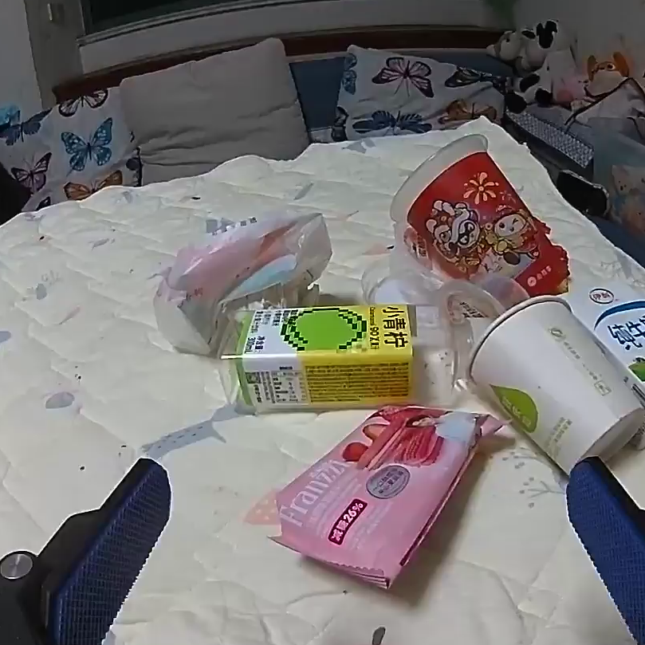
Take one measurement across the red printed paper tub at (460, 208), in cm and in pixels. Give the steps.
Physical span ≈ 7.3 cm
Opposite edges: (438, 264), (524, 204)
Span in pixels = √((524 - 438)² + (264 - 204)²) = 105 px
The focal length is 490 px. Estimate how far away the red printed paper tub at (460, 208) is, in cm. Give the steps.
Distance from the camera = focal length × physical span / span in pixels = 490 × 7.3 / 105 = 34.1 cm
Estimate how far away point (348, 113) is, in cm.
160.8
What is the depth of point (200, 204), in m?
0.577
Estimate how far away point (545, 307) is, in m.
0.259
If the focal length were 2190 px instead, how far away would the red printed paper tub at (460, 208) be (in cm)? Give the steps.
Distance from the camera = focal length × physical span / span in pixels = 2190 × 7.3 / 105 = 152.3 cm
